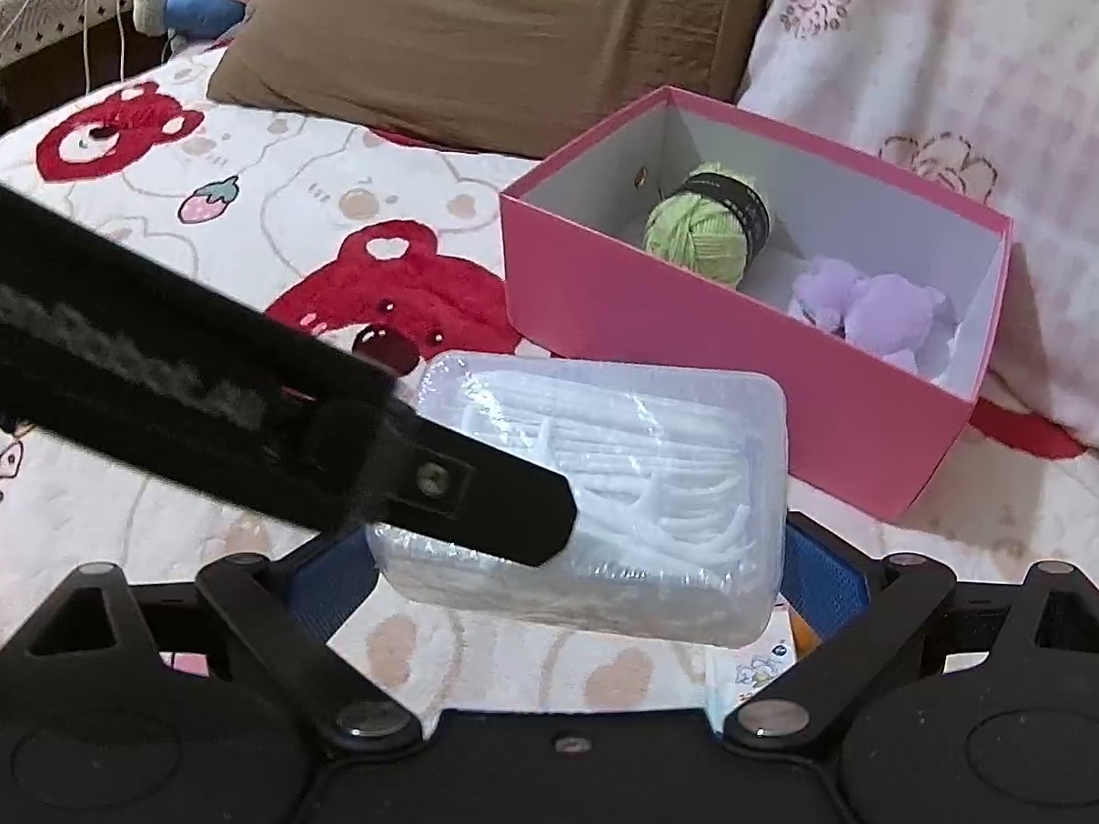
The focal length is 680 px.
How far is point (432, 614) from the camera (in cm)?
30.8
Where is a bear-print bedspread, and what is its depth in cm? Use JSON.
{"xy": [360, 238], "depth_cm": 52.3}
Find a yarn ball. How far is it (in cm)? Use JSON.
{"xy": [694, 234], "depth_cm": 43.2}
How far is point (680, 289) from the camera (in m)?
0.340
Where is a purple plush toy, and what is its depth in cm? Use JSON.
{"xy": [886, 316], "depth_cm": 41.9}
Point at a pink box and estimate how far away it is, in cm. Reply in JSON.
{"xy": [872, 431], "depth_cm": 32.1}
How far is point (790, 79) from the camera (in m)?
0.474
